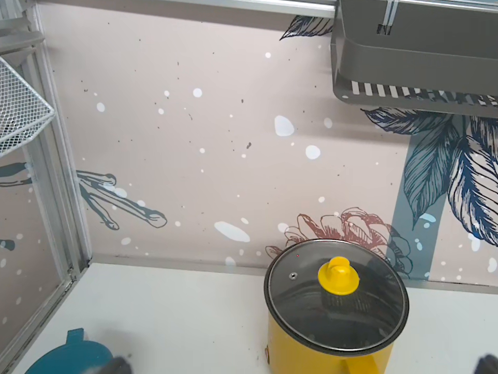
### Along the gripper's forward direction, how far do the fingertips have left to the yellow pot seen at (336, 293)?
Roughly 23.5 cm.

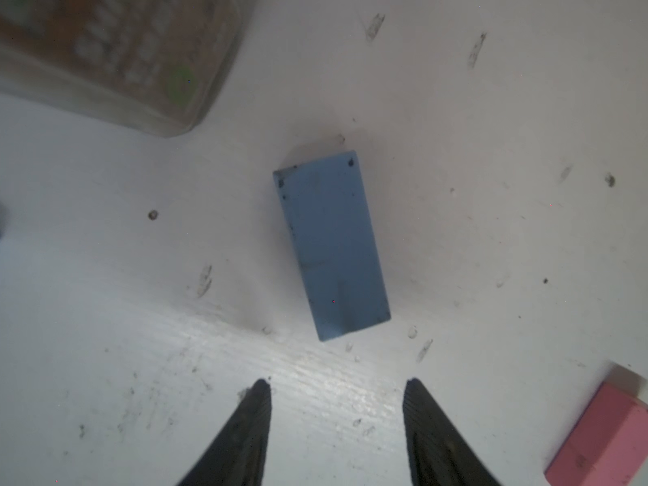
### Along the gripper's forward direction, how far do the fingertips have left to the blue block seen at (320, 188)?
Roughly 2.6 cm.

